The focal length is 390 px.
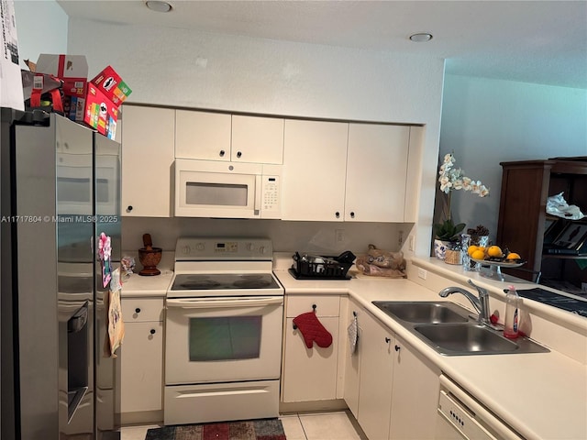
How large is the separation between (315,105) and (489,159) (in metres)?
1.70

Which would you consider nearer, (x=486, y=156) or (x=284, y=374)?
(x=284, y=374)

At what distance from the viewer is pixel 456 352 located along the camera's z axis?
1.64 metres

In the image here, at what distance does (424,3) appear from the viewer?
2008 millimetres

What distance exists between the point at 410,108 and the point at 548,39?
0.89 metres

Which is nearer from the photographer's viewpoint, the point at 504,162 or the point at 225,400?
the point at 225,400

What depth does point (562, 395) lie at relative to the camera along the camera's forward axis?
4.46ft

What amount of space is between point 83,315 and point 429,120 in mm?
2582

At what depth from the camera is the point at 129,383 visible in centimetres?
240

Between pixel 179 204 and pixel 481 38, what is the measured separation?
216 cm

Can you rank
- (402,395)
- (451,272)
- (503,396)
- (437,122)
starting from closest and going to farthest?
(503,396) → (402,395) → (451,272) → (437,122)

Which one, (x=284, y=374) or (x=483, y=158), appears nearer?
(x=284, y=374)

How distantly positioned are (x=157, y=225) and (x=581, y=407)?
2608mm

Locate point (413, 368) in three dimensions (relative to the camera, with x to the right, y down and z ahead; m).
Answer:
(0.54, 0.67, 1.78)

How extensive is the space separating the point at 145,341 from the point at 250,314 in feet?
2.16

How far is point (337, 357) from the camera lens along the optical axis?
8.64 ft

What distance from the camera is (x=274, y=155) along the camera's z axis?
2.75 m

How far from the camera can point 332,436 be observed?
8.03ft

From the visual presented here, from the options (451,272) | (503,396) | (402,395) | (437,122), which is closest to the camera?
(503,396)

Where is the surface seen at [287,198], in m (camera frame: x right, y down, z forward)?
(-0.04, -0.15, 2.79)

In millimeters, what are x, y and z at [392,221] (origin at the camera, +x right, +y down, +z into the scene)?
(745, 10, 2971)

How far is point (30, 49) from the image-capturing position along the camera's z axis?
1913 mm

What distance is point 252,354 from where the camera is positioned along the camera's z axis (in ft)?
8.21
